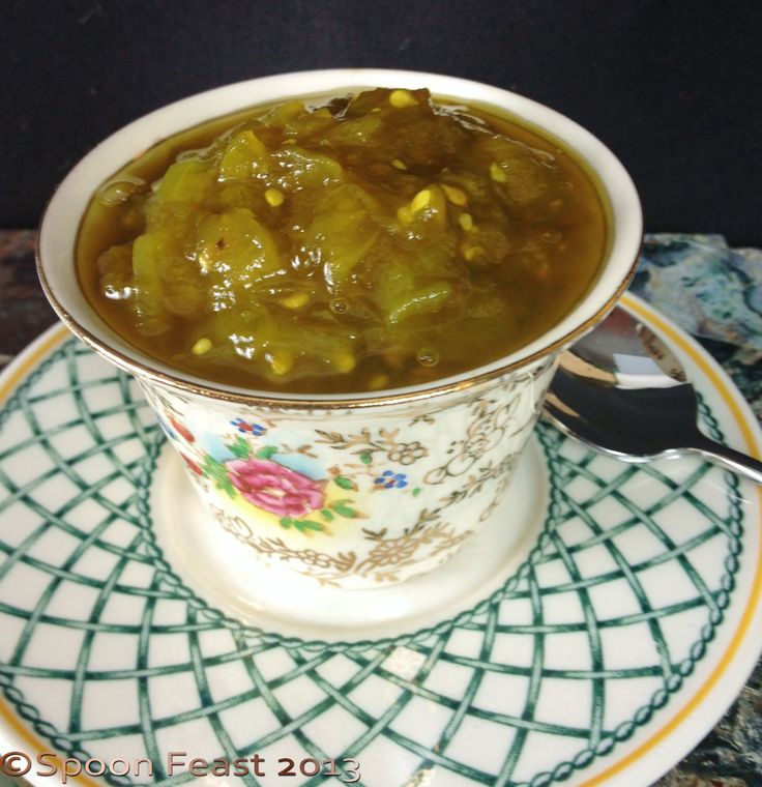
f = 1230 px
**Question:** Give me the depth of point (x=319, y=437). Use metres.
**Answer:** 0.174 m

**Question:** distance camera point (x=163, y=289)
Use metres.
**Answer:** 0.183 m

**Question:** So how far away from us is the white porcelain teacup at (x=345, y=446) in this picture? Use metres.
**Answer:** 0.176 m

